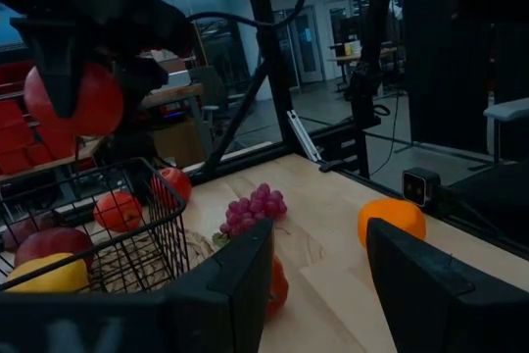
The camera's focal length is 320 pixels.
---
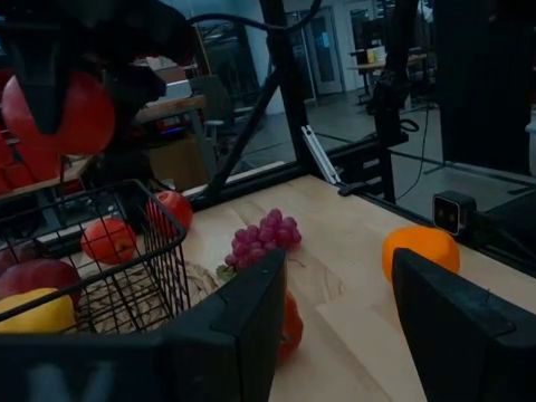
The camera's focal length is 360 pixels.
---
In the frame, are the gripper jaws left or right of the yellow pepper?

right

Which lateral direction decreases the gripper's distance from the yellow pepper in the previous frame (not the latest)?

left

